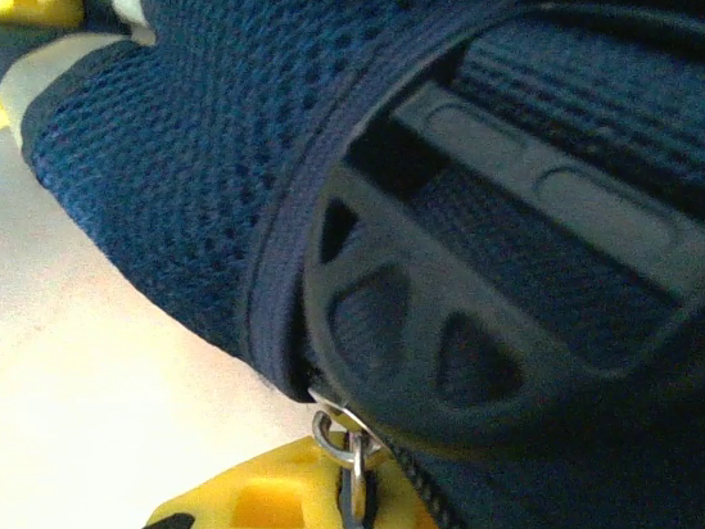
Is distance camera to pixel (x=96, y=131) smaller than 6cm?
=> Nope
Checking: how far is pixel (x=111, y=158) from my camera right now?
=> Approx. 8.6cm
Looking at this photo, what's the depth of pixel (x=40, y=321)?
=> Approx. 15.4cm
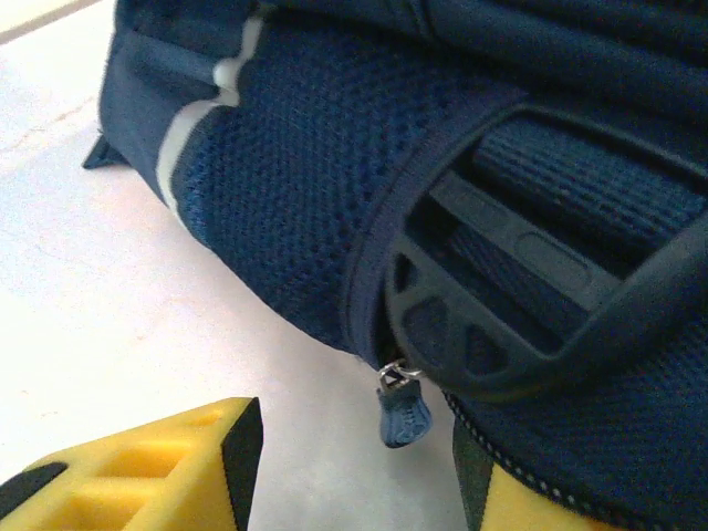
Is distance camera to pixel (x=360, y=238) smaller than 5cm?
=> Nope
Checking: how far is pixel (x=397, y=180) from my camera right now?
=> Approx. 7.1cm
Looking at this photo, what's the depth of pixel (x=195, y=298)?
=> Approx. 17.1cm
